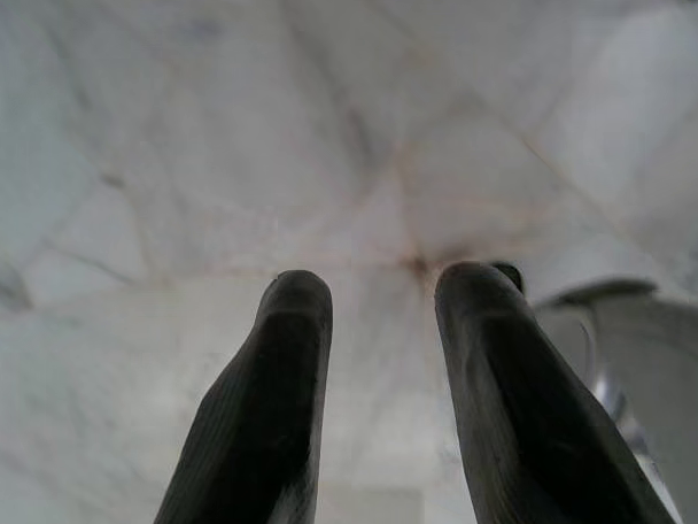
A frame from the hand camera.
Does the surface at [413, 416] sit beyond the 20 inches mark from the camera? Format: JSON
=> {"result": true}
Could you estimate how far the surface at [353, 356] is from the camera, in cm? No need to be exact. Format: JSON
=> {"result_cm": 65}
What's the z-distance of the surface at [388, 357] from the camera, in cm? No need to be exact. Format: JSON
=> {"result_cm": 65}
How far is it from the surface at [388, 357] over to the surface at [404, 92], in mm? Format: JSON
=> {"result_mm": 364}
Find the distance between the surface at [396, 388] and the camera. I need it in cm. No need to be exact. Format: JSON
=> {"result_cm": 65}
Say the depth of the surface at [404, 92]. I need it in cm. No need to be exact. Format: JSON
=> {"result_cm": 63}
